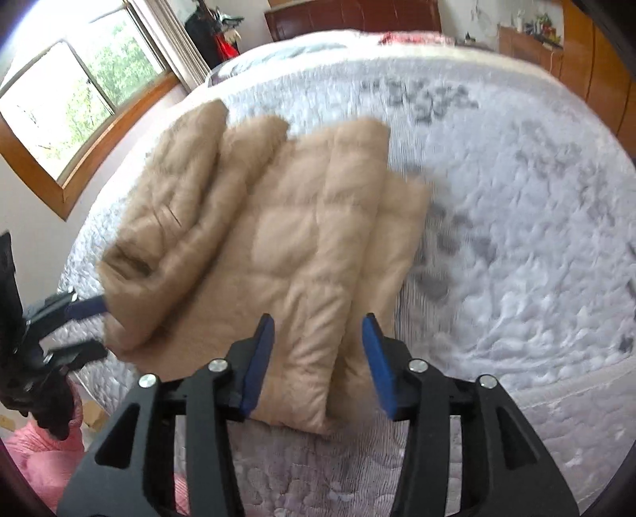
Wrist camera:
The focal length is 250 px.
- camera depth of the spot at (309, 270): 16 centimeters
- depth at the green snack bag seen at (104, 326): can't see any green snack bag
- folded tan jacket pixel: (270, 238)
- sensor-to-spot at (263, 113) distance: 38 centimeters
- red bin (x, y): can't see any red bin
